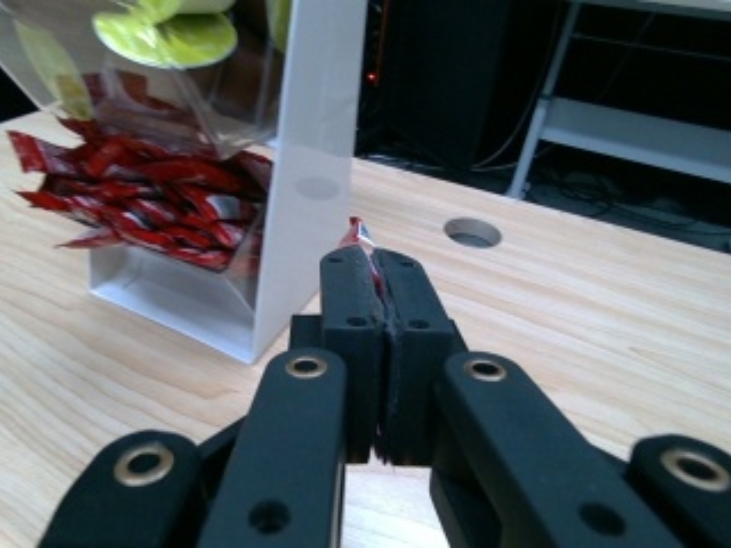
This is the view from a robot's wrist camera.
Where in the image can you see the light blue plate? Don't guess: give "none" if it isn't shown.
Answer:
none
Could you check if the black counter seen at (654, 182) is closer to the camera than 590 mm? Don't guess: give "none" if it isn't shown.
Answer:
none
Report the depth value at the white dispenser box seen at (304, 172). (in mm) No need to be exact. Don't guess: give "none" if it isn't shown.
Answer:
~278 mm
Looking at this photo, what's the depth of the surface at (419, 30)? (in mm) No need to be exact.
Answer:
~1589 mm
